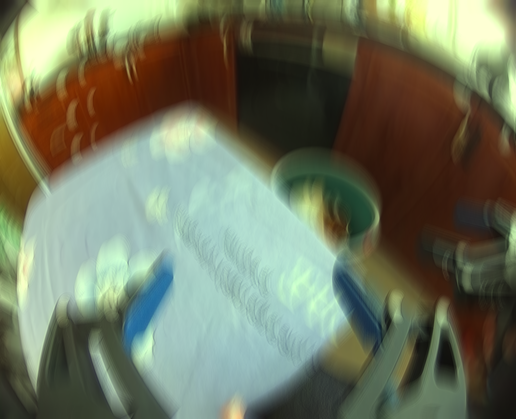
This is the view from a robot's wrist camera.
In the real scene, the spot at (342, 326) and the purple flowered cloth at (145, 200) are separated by 0.331 metres, point to point.
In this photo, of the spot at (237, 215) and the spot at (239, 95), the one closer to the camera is the spot at (237, 215).
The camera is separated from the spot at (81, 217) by 0.269 metres.
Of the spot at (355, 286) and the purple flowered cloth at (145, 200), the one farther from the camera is the purple flowered cloth at (145, 200).
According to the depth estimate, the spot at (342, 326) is 0.174 metres from the camera.
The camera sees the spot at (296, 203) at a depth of 0.392 metres.
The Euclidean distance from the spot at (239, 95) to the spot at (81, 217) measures 0.919 metres.
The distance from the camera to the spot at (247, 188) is 0.305 metres.
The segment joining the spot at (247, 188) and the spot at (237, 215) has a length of 0.052 metres.
